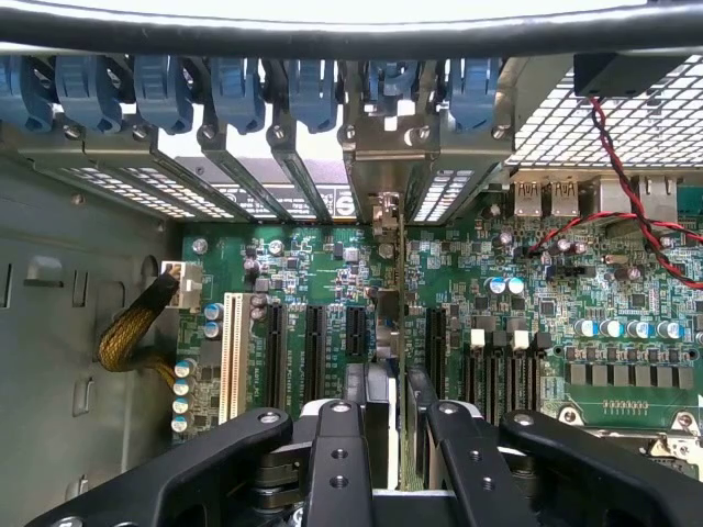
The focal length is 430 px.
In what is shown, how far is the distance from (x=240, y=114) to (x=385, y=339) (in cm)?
9.0

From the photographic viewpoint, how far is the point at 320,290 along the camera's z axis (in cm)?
22.7

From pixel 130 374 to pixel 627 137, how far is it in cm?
23.0

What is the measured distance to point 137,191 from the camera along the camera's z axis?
168 millimetres

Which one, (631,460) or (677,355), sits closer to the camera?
(631,460)

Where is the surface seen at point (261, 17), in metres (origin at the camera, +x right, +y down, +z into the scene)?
(-0.016, -0.046, 0.078)

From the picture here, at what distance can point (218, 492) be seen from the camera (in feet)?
0.290

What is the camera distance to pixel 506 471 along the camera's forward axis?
0.080m

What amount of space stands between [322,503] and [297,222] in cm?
17.1

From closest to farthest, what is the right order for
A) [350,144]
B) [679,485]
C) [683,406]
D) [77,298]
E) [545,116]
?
[679,485] → [350,144] → [545,116] → [77,298] → [683,406]

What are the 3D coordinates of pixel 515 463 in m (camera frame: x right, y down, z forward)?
(0.038, 0.045, 0.098)

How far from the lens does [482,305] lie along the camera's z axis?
0.726 ft

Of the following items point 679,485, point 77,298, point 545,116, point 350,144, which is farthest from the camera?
point 77,298

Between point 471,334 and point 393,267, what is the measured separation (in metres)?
0.052

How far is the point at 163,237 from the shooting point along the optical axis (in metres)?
0.226

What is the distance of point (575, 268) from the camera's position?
0.214 metres

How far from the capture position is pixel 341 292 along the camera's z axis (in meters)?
0.227

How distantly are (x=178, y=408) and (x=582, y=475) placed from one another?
189 millimetres

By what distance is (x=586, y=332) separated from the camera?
0.212m

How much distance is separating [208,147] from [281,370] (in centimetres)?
13.1

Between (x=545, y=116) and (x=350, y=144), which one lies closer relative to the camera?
(x=350, y=144)

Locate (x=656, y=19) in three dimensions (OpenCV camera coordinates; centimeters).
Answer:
(5.3, -4.4, 7.5)
